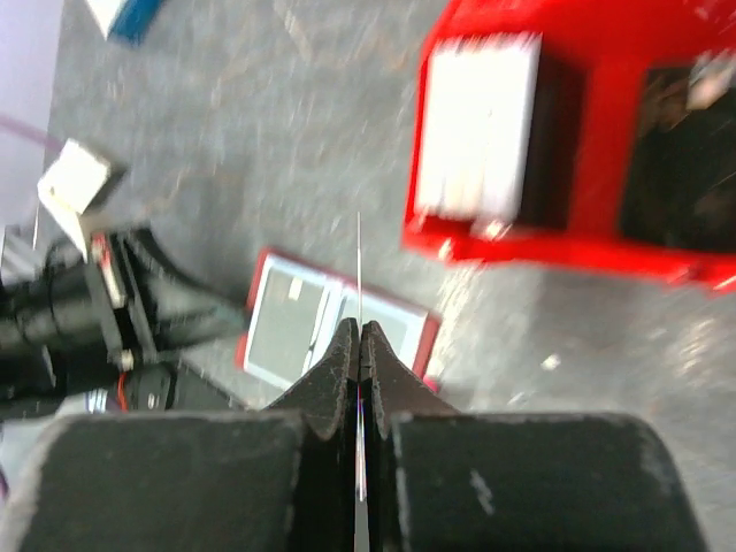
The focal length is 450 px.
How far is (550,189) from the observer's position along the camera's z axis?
0.793 feet

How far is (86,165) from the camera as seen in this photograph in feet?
1.006

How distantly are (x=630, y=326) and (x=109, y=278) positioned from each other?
331 millimetres

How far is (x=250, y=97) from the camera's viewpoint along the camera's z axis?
14.81 inches

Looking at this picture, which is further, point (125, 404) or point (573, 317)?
point (125, 404)

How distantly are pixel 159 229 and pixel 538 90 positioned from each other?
1.227ft

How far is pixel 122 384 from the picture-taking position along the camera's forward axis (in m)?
0.469

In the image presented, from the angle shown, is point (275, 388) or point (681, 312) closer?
point (681, 312)

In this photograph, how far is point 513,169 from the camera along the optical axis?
0.216 meters

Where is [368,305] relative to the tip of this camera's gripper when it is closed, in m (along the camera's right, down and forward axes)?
(0.004, 0.002, 0.167)

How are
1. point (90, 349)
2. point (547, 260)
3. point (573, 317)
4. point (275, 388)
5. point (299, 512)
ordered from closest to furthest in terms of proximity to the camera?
point (299, 512), point (547, 260), point (573, 317), point (275, 388), point (90, 349)

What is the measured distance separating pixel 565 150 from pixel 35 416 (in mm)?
472

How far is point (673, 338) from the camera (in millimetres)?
229

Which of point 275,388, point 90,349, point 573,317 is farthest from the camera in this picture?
point 90,349

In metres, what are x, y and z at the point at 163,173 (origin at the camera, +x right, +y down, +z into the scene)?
(-0.199, -0.103, 0.441)

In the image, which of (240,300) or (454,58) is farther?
(240,300)

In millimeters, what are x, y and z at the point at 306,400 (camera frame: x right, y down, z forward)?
(-11, 23, 84)

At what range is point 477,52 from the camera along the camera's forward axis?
0.718ft

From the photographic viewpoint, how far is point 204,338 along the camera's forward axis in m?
0.360

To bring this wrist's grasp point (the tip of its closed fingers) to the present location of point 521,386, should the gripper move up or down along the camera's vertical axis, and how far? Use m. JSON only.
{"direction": "down", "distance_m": 0.048}

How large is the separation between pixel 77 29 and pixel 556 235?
1.880 ft

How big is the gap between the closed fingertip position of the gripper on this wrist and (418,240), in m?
0.095

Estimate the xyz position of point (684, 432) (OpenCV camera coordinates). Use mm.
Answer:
(164, 80, 229)

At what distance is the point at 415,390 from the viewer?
0.089m

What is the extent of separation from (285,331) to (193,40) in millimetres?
283

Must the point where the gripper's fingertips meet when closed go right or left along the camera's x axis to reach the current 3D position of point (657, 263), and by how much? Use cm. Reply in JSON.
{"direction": "right", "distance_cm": 11.6}

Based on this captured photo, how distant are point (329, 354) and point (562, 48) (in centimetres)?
20.3
